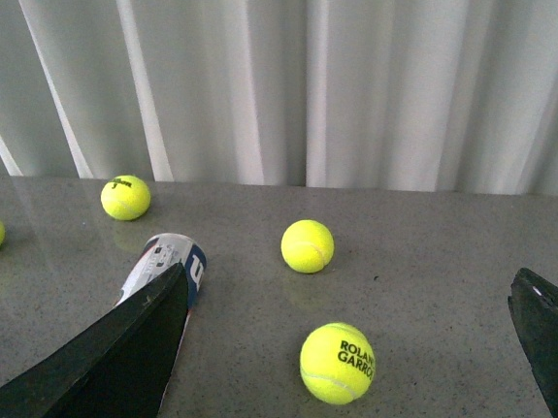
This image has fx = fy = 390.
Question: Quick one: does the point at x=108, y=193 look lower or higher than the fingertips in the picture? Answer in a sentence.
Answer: In the picture, the point at x=108, y=193 appears higher than the fingertips.

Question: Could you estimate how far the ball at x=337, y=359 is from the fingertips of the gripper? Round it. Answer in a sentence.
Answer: Measured at the fingertips, my distance to the ball at x=337, y=359 is 26 centimetres.

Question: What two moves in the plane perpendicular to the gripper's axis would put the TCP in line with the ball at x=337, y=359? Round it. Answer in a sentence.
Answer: To line the gripper up with the ball at x=337, y=359 in its own frame, it should move 1 centimetre right and 22 centimetres down.

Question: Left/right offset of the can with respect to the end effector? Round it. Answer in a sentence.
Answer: To be in line with the can, the fingertips should slide 17 centimetres left.

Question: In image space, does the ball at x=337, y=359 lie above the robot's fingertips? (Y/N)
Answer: N.

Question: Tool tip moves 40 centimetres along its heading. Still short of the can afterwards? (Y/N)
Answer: N.

